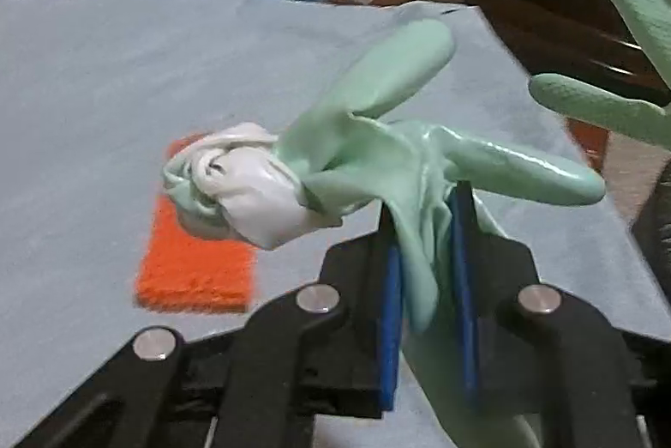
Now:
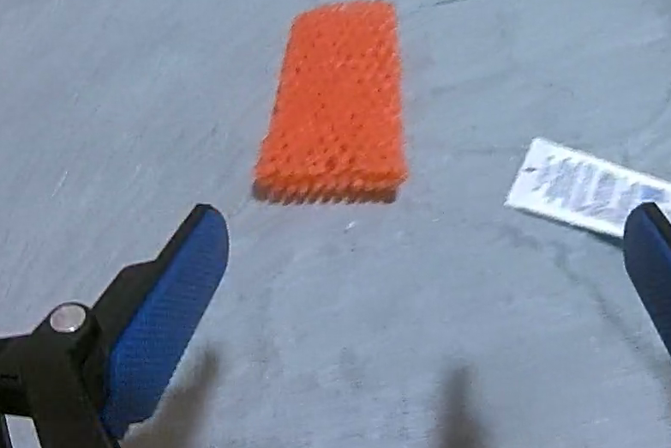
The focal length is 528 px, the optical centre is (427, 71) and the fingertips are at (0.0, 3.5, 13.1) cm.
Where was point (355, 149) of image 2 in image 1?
[214, 270]
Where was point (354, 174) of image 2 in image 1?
[212, 292]
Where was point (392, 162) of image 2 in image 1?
[242, 284]
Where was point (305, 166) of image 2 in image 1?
[174, 284]
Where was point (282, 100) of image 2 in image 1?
[160, 221]
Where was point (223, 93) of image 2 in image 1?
[114, 209]
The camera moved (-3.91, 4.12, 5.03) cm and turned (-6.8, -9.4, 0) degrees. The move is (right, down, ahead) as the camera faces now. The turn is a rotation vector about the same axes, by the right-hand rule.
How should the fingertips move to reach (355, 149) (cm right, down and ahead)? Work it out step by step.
Same point in image 1: (214, 270)
Lens distortion: too large to triangulate
Estimated depth ≈ 24.2 cm
Right of the camera = (x - centre x) * depth / focal length = (355 - 427) * 24.2 / 528 = -3.3 cm
Down from the camera = (y - centre y) * depth / focal length = (149 - 71) * 24.2 / 528 = 3.6 cm
Offset = (right, down, depth) - fingertips = (-3.3, 3.6, 24.2) - (0.0, 3.5, 13.1) = (-3.3, 0.1, 11.1) cm
Between the fingers? no
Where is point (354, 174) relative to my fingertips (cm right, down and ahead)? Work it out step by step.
Same point in image 1: (212, 292)
Lens distortion: too large to triangulate
Estimated depth ≈ 23.0 cm
Right of the camera ≈ -3.3 cm
Down from the camera ≈ 4.6 cm
Offset = (right, down, depth) - fingertips = (-3.3, 4.6, 23.0) - (0.0, 3.5, 13.1) = (-3.3, 1.1, 9.9) cm
Between the fingers? no
